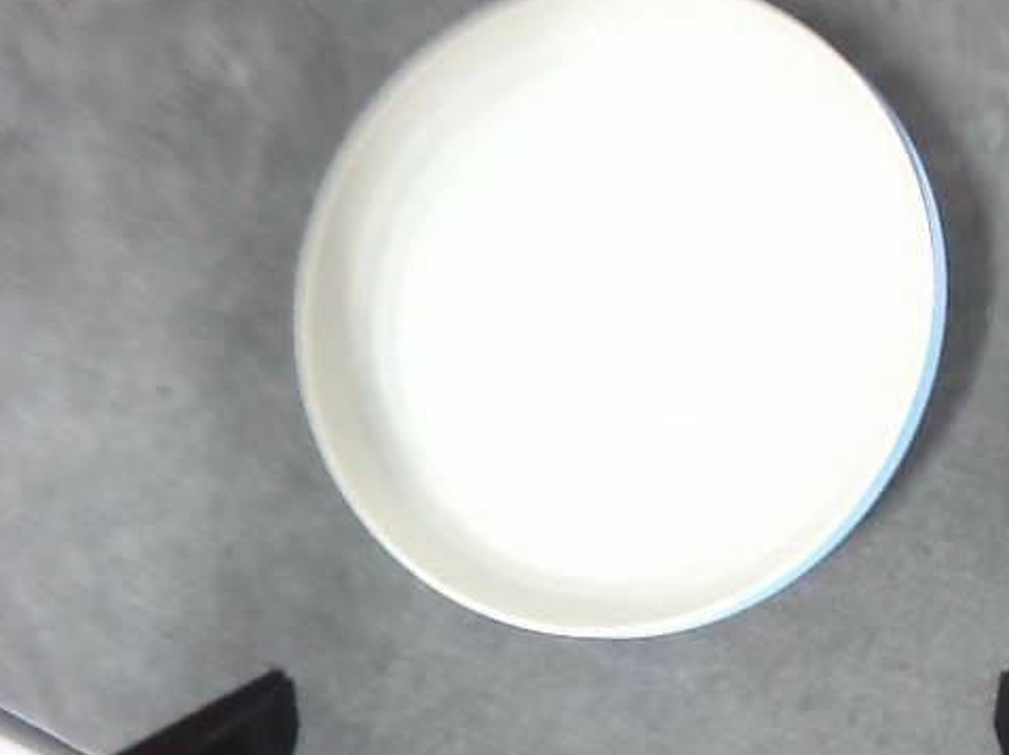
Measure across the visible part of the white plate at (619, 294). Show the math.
Actual span ≈ 20.5 cm
Opposite edges: (365, 524), (870, 91)
Span in the image = √((870 − 365)² + (524 − 91)²) = 665 px
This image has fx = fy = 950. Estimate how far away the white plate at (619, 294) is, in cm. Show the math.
Depth = focal length × actual span ÷ span in the image = 950 × 20.5 ÷ 665 = 29.3 cm
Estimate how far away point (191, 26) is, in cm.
39.7
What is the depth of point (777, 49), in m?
0.285
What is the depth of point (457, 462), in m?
0.327
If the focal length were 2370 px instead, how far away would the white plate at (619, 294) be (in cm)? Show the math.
Depth = focal length × actual span ÷ span in the image = 2370 × 20.5 ÷ 665 = 73.1 cm
